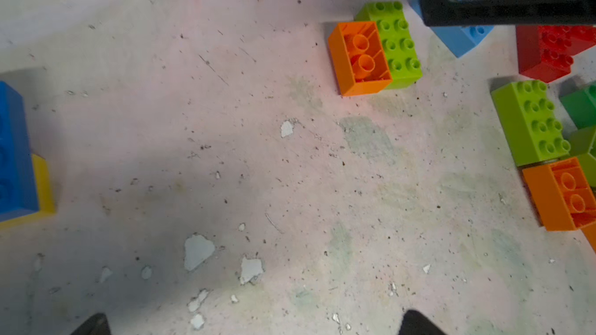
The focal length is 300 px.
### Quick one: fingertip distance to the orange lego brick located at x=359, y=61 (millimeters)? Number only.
186

